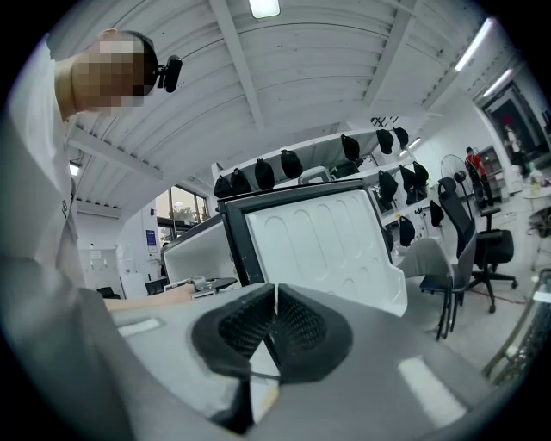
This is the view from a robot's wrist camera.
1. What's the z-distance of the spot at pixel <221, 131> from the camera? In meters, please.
1.65 m.
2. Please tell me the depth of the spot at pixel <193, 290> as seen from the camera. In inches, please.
9 in.
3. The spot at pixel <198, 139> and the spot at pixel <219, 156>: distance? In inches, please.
18 in.
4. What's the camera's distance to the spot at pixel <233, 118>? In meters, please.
1.53 m.
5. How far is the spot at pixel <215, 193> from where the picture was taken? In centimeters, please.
98 cm.
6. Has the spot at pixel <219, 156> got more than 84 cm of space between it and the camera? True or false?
True.
